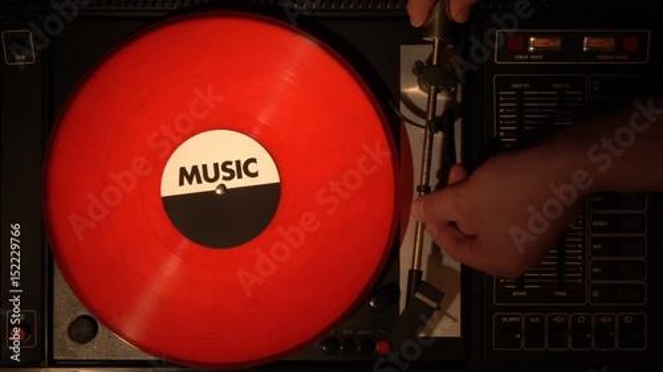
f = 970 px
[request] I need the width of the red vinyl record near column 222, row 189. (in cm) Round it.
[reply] 30 centimeters
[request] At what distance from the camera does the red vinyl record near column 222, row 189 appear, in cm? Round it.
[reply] 83 centimeters
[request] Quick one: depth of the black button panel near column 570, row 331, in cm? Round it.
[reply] 86 centimeters
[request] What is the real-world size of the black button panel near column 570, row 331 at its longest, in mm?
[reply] 136 millimeters
